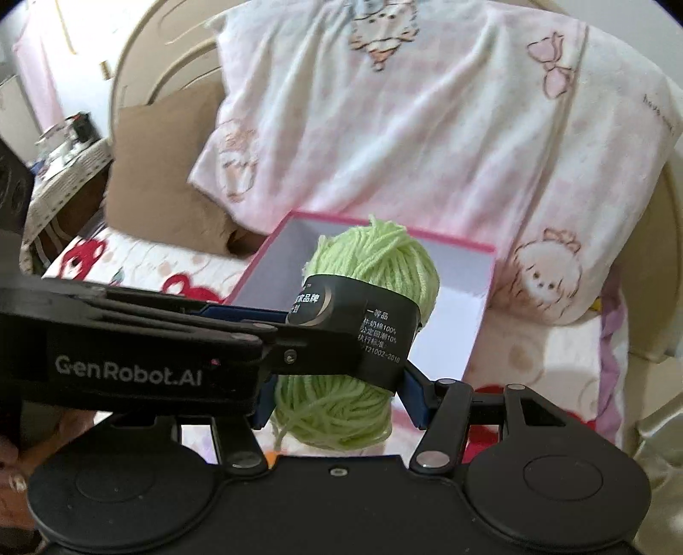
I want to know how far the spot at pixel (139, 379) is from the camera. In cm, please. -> 5.6 cm.
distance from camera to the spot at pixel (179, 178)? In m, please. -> 0.541 m.
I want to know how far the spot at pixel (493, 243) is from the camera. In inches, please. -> 13.5 in.
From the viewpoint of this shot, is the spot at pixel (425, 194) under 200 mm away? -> No.
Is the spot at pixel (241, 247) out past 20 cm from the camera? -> Yes.
